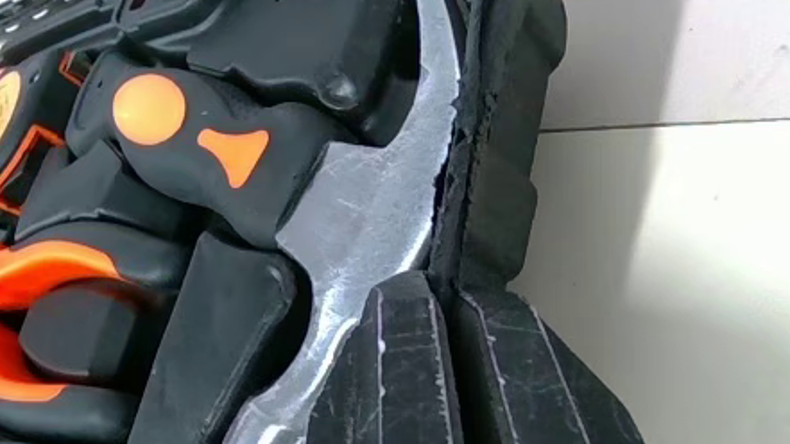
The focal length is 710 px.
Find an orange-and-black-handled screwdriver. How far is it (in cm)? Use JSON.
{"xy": [231, 154], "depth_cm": 14.5}
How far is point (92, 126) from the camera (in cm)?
18.1
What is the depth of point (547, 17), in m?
0.121
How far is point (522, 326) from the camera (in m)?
0.080
